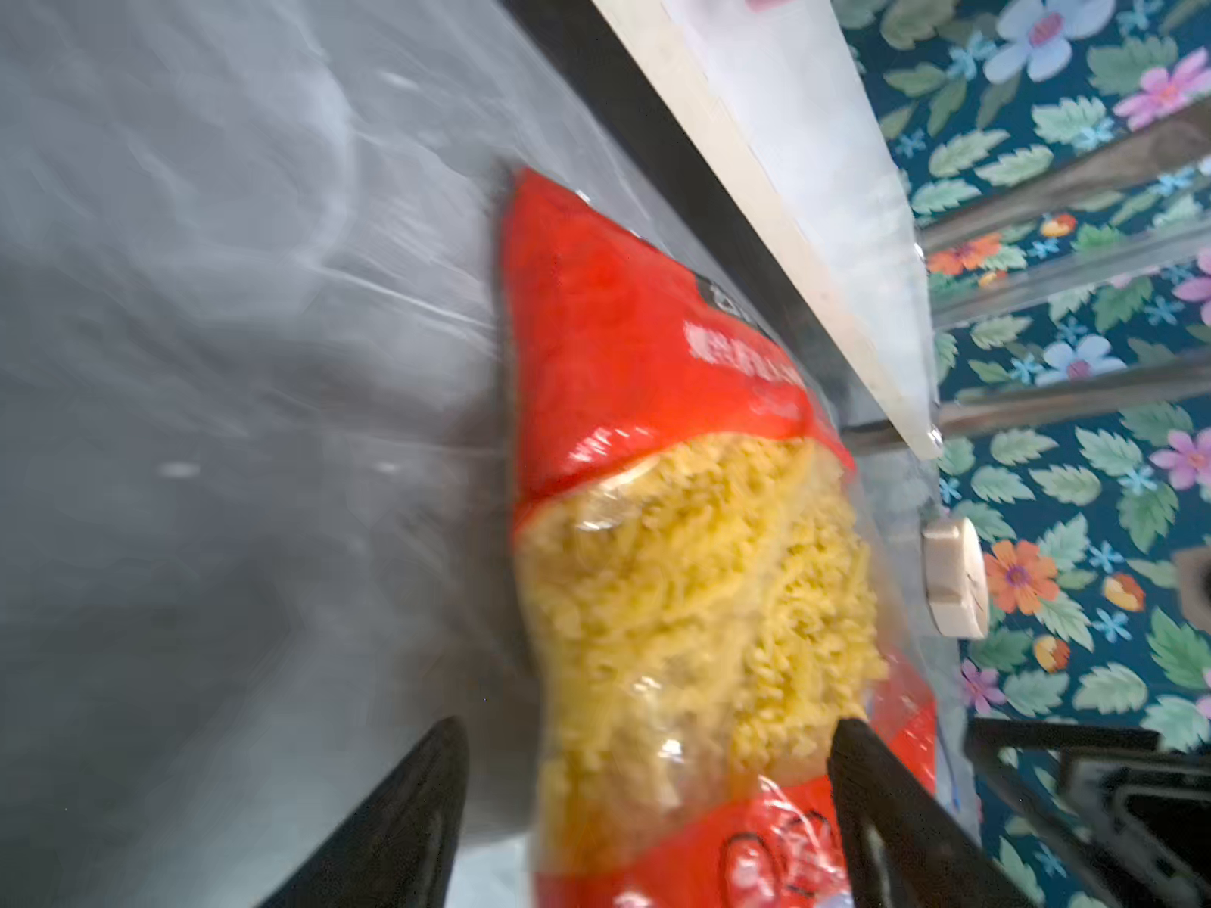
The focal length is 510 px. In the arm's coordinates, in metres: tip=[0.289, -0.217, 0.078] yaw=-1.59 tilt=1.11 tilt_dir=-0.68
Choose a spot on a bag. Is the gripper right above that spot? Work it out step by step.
Bag: pixel (711, 616)
Spot straight below the gripper: (456, 720)
Gap right in the image ≈ 0.038 m
Gap up in the image ≈ 0.024 m
Image right, in the arm's axes = (cos(yaw), sin(yaw)) = (cos(-1.59), sin(-1.59)) = (-0.019, -1.000)
Image up, in the arm's axes = (-sin(yaw), cos(yaw)) = (1.000, -0.019)
Move = gap right × image right + gap up × image up = 0.038 × (-0.019, -1.000) + 0.024 × (1.000, -0.019) = (0.023, -0.038) m
Target = tip + move = (0.289, -0.217) + (0.023, -0.038) = (0.312, -0.255) m
Length of the move = √(0.023² + (-0.038)²) = 0.044 m
Lined up (within 0.02 m)? 0.044 ≥ 0.02, so no
